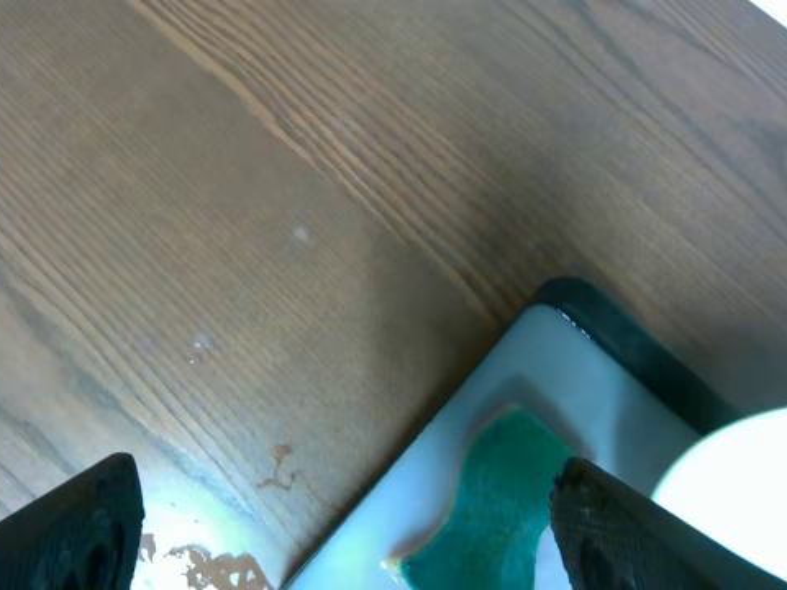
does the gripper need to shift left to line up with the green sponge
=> No
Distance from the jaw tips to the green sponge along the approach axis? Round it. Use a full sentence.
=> The axial distance from the jaws to the green sponge is 12 cm.
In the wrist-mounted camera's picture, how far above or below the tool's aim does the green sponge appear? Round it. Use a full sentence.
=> Looking through the wrist camera, the vertical separation between the gripper's forward line and the green sponge is 17 cm down.
